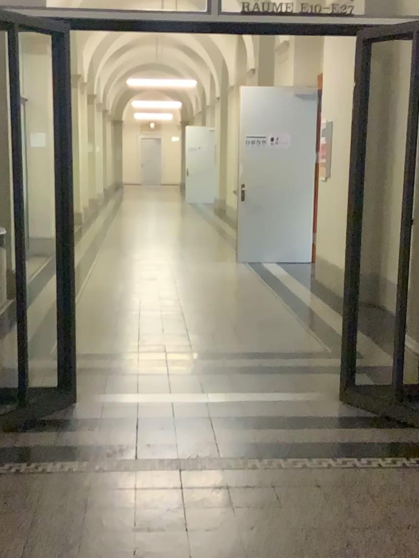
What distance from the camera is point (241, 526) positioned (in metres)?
3.10

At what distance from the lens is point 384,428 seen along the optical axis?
13.9 ft

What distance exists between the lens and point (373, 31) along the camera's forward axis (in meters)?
4.36

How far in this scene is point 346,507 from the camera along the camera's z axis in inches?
129

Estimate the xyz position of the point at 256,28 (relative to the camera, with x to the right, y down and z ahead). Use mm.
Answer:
(257, -1377, 4417)

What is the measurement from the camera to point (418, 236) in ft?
15.8

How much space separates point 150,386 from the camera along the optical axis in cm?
487

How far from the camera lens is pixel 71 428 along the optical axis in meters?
4.19

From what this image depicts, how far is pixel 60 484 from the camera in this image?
3.47 metres

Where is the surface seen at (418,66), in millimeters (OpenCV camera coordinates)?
(1241, -1265, 4782)

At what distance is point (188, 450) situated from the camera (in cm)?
389

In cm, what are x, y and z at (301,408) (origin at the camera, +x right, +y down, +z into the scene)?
(52, 73, 452)
